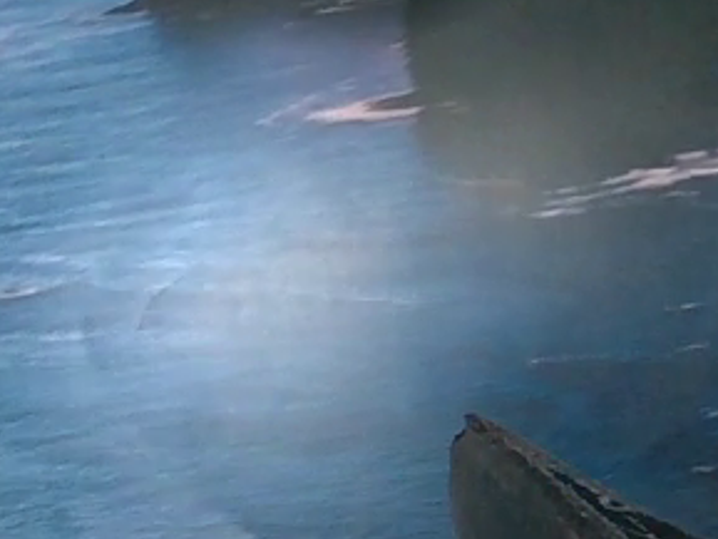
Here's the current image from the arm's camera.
Query: What's the distance to point <381, 40> from the camera position? Measure in mm.
Result: 228 mm
Query: If you measured straight from point <416, 383> to point <537, 18> with a ruler, what would you get? Measure in mm.
Result: 90 mm
Query: Along the viewing direction, how far away is point <438, 185>? Measure in mm.
Result: 243 mm
Query: Estimate the distance between the camera and point <537, 18>. Measure in mm.
Result: 227 mm
Query: Measure how far point <381, 40> and point <75, 416> are from each other. Measure in mm.
Result: 122 mm
Query: How far into the scene is point <505, 125>, counting from the camera? Measure in mm.
Result: 237 mm
